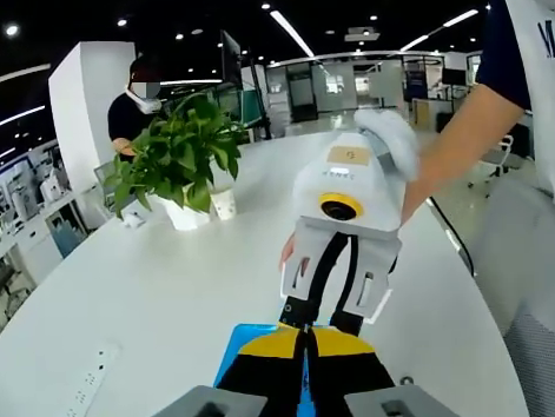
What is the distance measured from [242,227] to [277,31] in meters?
4.89

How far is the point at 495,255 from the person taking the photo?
275 millimetres

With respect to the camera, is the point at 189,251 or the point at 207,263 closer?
the point at 207,263

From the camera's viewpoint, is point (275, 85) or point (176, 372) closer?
point (176, 372)

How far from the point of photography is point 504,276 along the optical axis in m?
0.24

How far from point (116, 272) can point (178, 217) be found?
0.23 meters

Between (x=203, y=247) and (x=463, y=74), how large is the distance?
17.626ft

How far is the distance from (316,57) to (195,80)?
9.293 feet

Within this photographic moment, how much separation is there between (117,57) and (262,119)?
2565mm

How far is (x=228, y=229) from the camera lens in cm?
62.7

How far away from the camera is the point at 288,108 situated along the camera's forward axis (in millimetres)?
5665

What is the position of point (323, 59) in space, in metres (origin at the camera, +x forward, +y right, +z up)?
(5.000, 0.985, 3.500)

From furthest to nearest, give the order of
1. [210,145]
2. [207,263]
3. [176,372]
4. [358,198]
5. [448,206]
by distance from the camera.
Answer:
[448,206] → [210,145] → [207,263] → [176,372] → [358,198]

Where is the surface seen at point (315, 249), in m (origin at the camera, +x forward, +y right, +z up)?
(0.194, 0.030, -0.032)

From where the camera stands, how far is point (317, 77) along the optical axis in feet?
17.07

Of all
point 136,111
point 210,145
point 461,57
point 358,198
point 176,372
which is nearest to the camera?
point 358,198

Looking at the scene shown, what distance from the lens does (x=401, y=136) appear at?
14.1cm

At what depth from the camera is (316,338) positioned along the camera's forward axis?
9.8cm

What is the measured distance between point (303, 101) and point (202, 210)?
18.402ft

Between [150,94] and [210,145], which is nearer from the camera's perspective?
[210,145]

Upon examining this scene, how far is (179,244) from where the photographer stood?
601mm

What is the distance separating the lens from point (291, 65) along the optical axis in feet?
17.12

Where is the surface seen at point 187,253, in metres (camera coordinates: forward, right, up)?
(0.553, -0.212, -0.104)
